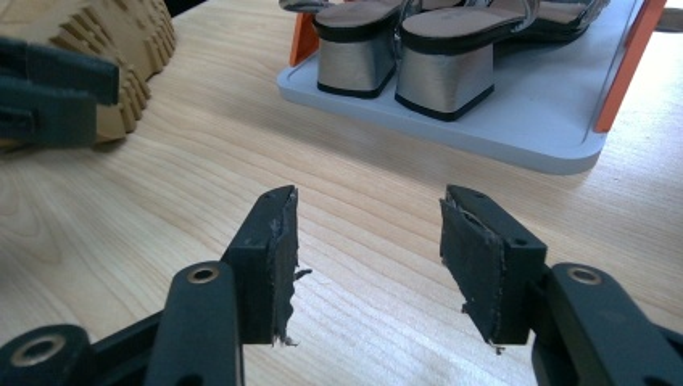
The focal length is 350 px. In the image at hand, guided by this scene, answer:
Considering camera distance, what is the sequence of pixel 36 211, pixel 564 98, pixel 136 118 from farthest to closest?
pixel 136 118 > pixel 36 211 > pixel 564 98

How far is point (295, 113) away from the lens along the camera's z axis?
0.913ft

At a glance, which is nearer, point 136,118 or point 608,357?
point 608,357

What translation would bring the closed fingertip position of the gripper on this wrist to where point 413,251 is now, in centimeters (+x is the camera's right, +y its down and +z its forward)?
(2.8, 2.1, 6.4)

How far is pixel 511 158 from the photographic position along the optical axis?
0.204m

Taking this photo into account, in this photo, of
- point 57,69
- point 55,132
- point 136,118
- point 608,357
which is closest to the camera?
point 608,357

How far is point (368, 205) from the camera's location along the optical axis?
7.95 inches

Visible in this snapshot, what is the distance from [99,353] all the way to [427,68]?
0.205m

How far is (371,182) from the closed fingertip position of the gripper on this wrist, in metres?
0.103

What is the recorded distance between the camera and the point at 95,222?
227 mm

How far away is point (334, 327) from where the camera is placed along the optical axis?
0.156 metres

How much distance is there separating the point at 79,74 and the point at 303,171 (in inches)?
4.98

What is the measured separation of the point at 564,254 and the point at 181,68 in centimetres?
38.1

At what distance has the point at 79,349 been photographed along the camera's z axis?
5.4cm

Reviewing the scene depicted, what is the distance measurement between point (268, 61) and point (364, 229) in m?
0.235

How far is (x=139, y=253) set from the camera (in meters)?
0.204

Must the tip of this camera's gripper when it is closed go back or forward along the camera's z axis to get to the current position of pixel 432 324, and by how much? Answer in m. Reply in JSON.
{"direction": "forward", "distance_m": 0.038}

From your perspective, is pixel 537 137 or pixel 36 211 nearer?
pixel 537 137

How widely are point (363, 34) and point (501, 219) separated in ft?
0.609

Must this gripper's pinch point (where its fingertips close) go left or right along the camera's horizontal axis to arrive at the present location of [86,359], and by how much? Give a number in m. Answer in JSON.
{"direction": "left", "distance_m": 0.049}

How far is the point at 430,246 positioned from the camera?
0.177m

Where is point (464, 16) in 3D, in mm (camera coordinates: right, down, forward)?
(76, -107, 210)

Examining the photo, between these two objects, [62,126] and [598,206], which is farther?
[598,206]

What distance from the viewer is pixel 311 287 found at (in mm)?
172

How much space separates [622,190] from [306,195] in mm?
172

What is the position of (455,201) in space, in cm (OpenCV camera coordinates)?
(3.1, 0.2, 9.4)

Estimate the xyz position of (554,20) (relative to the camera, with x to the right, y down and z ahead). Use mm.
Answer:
(156, -126, 251)
